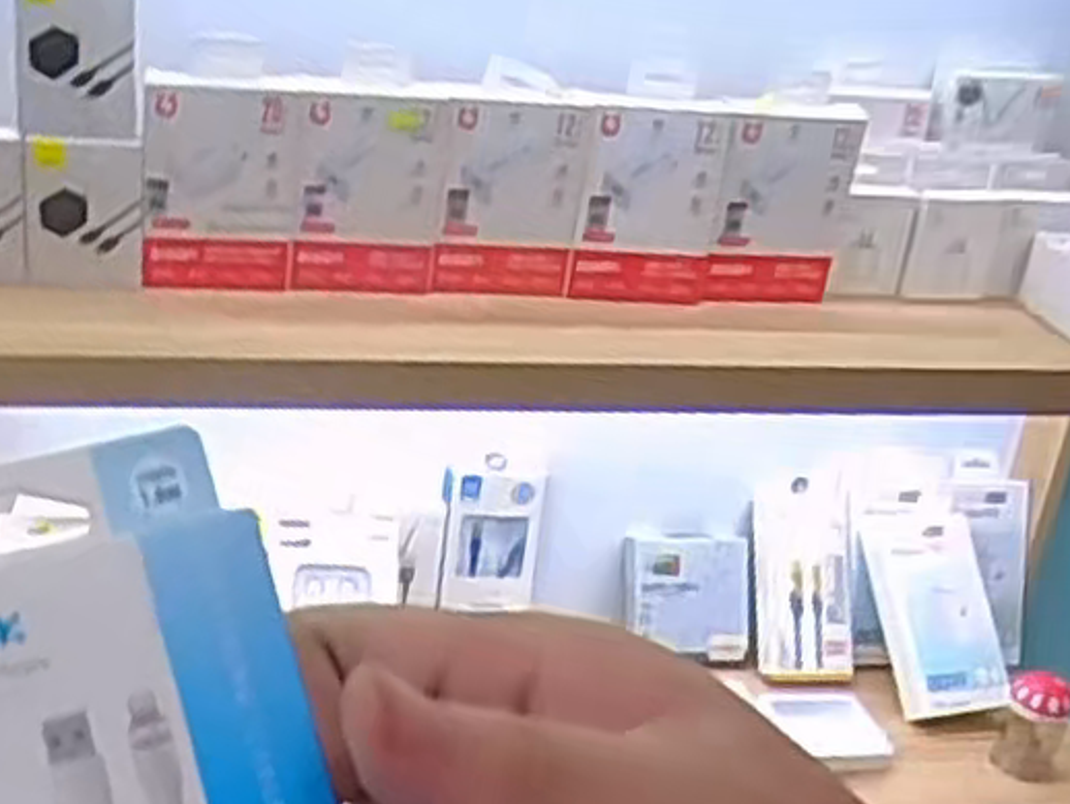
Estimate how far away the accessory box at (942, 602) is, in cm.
121.0
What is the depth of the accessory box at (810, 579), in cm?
123.6
